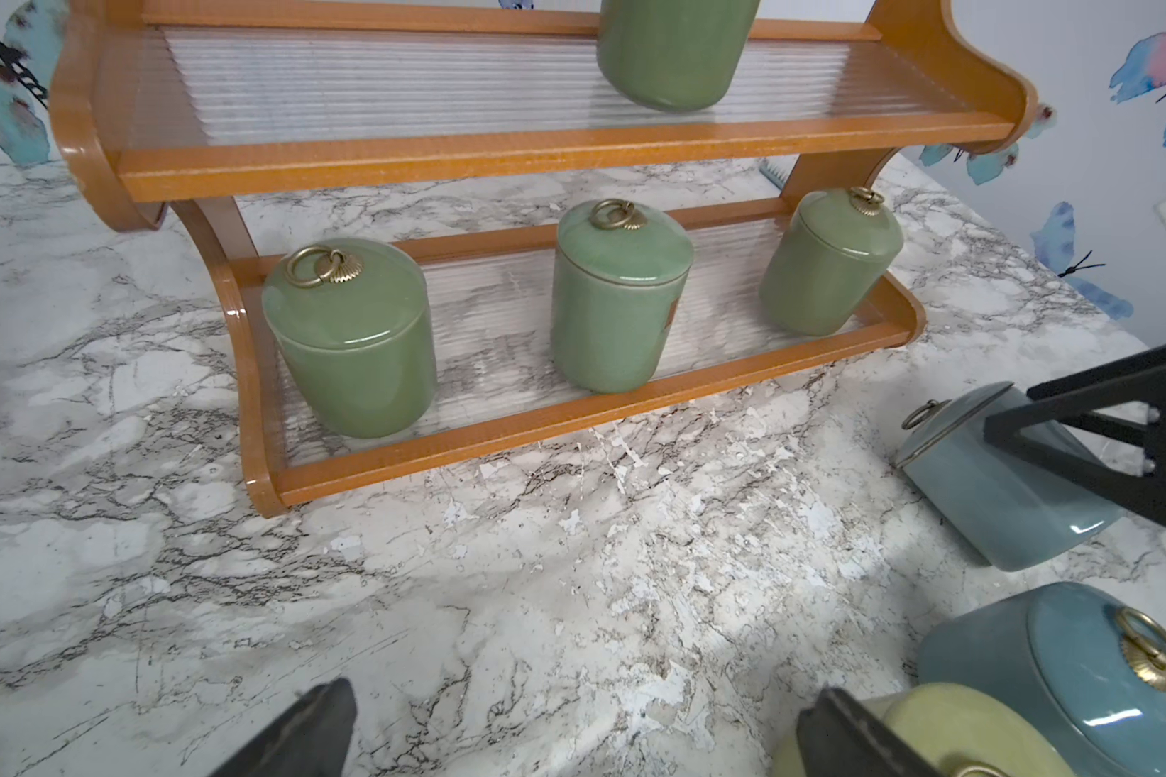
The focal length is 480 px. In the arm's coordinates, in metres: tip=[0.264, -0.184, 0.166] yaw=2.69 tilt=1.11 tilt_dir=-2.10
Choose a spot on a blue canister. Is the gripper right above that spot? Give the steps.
Blue canister: at (1060, 651)
Spot straight below the gripper: (523, 764)
Offset right in the picture ≈ 0.224 m
Offset up in the picture ≈ 0.034 m
Picture right, in the arm's axes = (cos(yaw), sin(yaw)) = (cos(2.69), sin(2.69)) = (-0.900, 0.436)
Picture up, in the arm's axes = (-sin(yaw), cos(yaw)) = (-0.436, -0.900)
Move = offset right × picture right + offset up × picture up = 0.224 × (-0.900, 0.436) + 0.034 × (-0.436, -0.900) = (-0.216, 0.067) m
Target = tip + move = (0.264, -0.184) + (-0.216, 0.067) = (0.048, -0.117) m
Distance to move = √((-0.216)² + 0.067²) = 0.226 m
Lined up (within 0.02 m)? 0.226 ≥ 0.02, so no
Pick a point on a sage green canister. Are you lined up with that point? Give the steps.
Sage green canister: at (843, 240)
Spot straight below the gripper: (523, 764)
Offset right in the picture ≈ 0.192 m
Offset up in the picture ≈ 0.270 m
Picture right, in the arm's axes = (cos(yaw), sin(yaw)) = (cos(2.69), sin(2.69)) = (-0.900, 0.436)
Picture up, in the arm's axes = (-sin(yaw), cos(yaw)) = (-0.436, -0.900)
Move = offset right × picture right + offset up × picture up = 0.192 × (-0.900, 0.436) + 0.270 × (-0.436, -0.900) = (-0.291, -0.159) m
Target = tip + move = (0.264, -0.184) + (-0.291, -0.159) = (-0.027, -0.343) m
Distance to move = √((-0.291)² + (-0.159)²) = 0.332 m
Lined up (within 0.02 m)? 0.332 ≥ 0.02, so no
